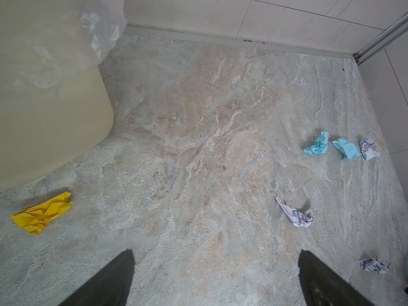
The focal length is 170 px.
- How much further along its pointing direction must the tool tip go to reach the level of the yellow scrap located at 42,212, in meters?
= 0.117
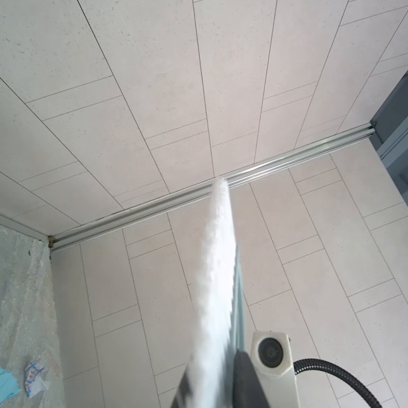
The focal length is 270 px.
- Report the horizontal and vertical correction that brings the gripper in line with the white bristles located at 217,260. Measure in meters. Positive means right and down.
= 0.002, -0.028
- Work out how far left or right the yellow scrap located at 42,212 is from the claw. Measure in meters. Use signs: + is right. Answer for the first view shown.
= -0.226
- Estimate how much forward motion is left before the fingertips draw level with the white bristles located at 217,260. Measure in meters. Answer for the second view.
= 0.016
